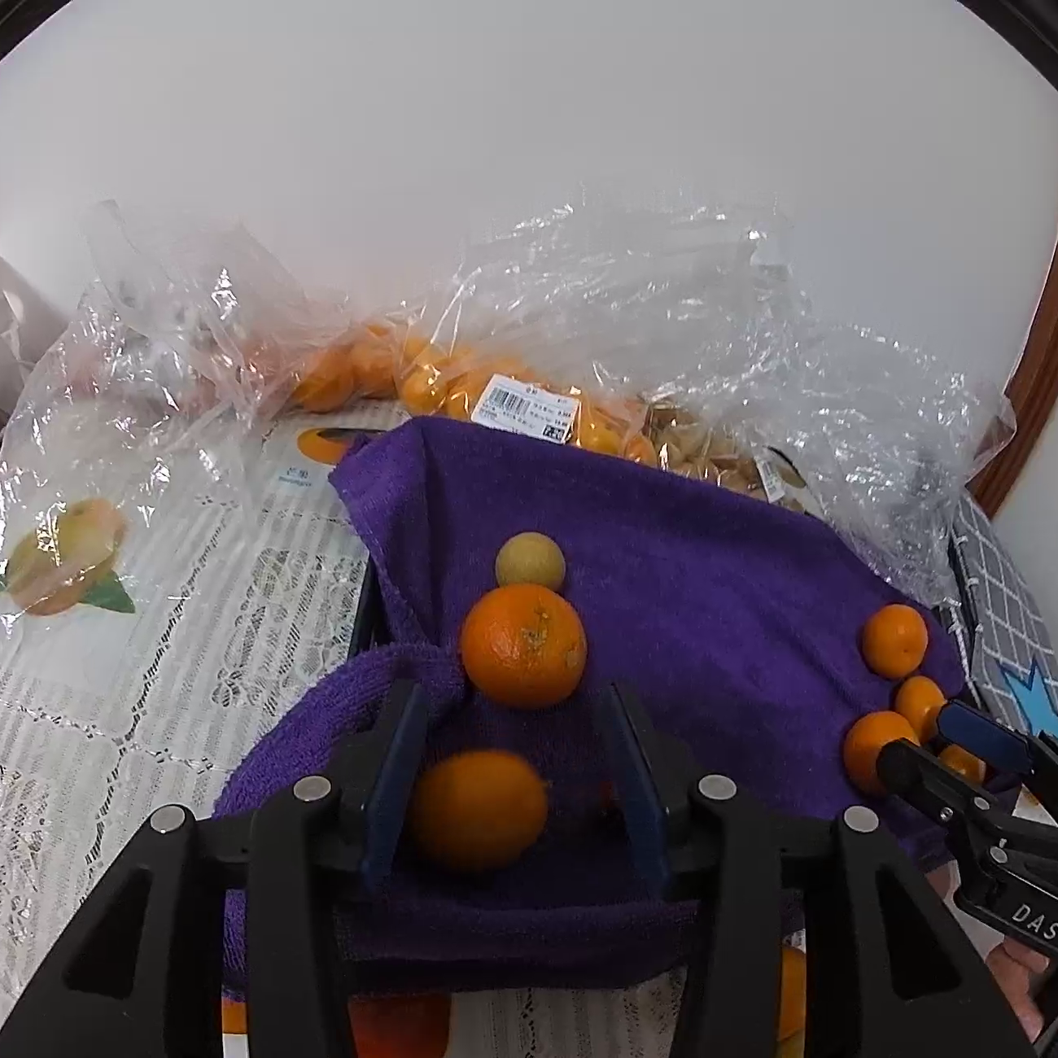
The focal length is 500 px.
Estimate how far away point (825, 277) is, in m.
0.34
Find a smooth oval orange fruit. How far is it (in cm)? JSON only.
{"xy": [478, 810], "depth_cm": 11.0}
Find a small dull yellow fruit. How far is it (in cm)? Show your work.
Position in the image: (531, 562)
Endpoints: (496, 557), (565, 564)
Span in the image = √((565 - 496)² + (564 - 557)²) = 69 px
Actual span ≈ 2.7 cm
Depth = focal length · actual span / span in the image = 500 · 2.7 / 69 = 19.6 cm
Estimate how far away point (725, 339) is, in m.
0.32
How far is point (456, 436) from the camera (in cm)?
22.6
